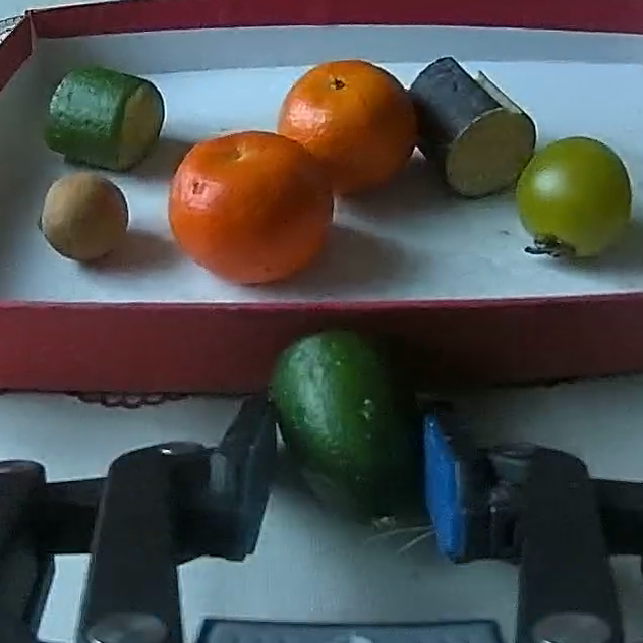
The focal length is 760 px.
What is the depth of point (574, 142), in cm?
21.2
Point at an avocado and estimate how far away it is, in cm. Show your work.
Pixel: (345, 421)
Edges: (319, 332), (381, 517)
Apparent size = sqrt((381 - 319)**2 + (517 - 332)**2) = 195 px
Physical size ~ 4.0 cm
Depth = focal length * physical size / apparent size = 760 * 4.0 / 195 = 15.6 cm
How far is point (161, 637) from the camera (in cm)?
6.1
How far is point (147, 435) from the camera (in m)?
0.169
